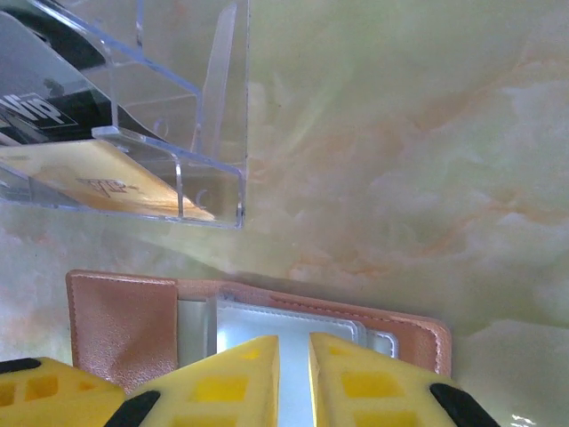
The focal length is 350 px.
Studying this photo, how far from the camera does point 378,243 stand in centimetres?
10.8

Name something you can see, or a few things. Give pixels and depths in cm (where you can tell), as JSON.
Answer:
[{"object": "black card", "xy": [53, 98], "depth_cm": 10.2}, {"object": "gold card", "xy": [107, 182], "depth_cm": 12.7}, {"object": "clear acrylic rack", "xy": [204, 133]}, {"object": "clear pockets", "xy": [267, 325]}]

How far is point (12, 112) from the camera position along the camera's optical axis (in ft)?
0.39

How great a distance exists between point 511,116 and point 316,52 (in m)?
0.06

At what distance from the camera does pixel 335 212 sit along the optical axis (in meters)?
0.11

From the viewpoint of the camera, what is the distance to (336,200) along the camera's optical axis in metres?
0.11

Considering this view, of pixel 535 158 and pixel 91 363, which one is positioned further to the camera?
pixel 91 363

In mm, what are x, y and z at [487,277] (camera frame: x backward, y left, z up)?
(-93, -54, -17)

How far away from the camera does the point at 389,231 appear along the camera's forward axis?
10.6 cm

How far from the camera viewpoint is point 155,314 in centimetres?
15.8

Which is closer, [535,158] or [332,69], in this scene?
[535,158]

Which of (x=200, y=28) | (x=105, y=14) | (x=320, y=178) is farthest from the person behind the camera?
(x=105, y=14)

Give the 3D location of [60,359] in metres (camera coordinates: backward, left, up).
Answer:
(-0.215, 0.143, -0.091)

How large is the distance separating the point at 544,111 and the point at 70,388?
0.597 ft

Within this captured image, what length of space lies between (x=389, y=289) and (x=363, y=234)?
0.02 meters

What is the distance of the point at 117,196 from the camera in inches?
5.49

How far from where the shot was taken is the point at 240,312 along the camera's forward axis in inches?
5.05

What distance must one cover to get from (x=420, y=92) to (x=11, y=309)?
29.7 centimetres
